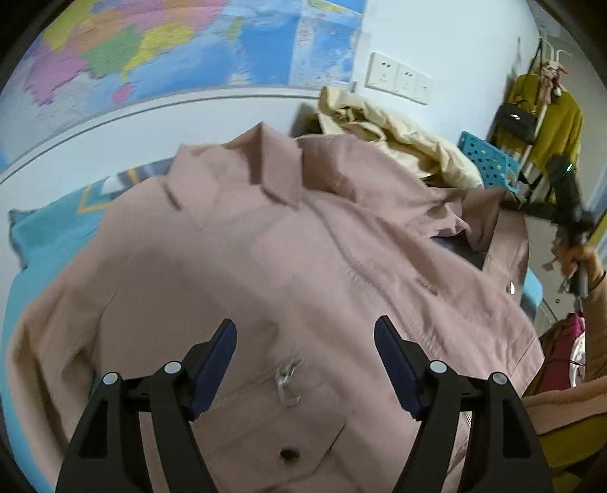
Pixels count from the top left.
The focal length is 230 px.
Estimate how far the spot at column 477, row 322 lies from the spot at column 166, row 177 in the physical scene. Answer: approximately 0.426m
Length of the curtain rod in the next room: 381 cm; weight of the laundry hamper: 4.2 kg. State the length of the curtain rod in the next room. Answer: The curtain rod in the next room is 381 cm long.
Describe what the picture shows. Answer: A dusty pink garment is spread out in front of two black gripper jaws, with a map on the white wall behind it and a hand holding a dark device at the right.
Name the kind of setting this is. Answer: An indoor room
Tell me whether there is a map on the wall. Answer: Yes, there is a colorful map on the wall.
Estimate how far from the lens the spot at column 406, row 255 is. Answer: approximately 0.265m
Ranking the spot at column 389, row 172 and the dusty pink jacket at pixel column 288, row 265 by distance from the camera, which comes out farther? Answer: the spot at column 389, row 172
